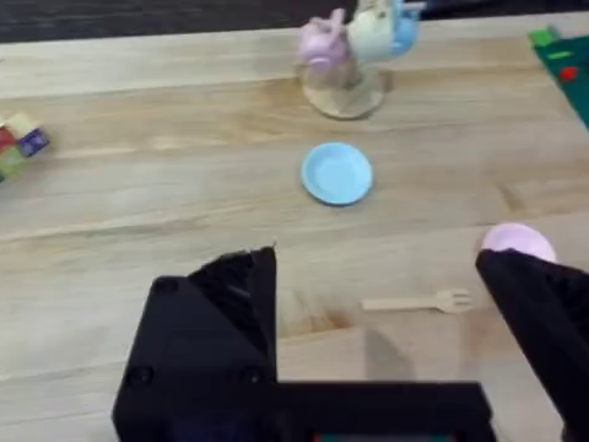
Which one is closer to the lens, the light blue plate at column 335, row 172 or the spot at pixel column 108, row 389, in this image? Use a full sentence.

Comparing the light blue plate at column 335, row 172 with the spot at pixel column 108, row 389, the nearer to the camera is the spot at pixel column 108, row 389.

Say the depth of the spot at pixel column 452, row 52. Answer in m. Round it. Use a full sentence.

Along the camera's viewing axis, the spot at pixel column 452, row 52 is 0.62 m out.

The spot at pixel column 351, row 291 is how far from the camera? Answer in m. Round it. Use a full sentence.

The spot at pixel column 351, row 291 lies at roughly 0.46 m from the camera.

